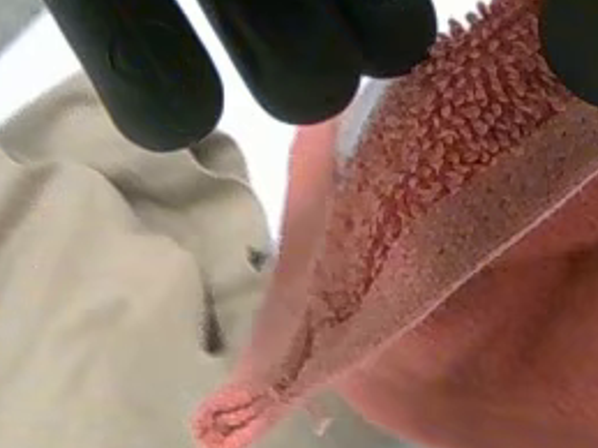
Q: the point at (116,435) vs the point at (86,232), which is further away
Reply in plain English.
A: In this photo, of the point at (116,435) and the point at (86,232), the more distant one is the point at (86,232).
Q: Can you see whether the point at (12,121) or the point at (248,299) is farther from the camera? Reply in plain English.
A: Out of the point at (12,121) and the point at (248,299), the one further from the camera is the point at (12,121).
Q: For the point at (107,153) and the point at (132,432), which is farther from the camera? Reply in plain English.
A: Of the point at (107,153) and the point at (132,432), the one sitting further away is the point at (107,153).
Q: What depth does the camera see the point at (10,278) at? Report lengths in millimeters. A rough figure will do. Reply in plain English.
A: The image puts the point at (10,278) at a depth of 391 millimeters.
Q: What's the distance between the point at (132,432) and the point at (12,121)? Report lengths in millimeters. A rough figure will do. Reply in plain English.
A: In the real scene, the point at (132,432) and the point at (12,121) are separated by 289 millimeters, point to point.
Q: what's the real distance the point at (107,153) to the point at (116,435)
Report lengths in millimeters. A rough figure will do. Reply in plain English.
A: The direct distance between the point at (107,153) and the point at (116,435) works out to 142 millimeters.
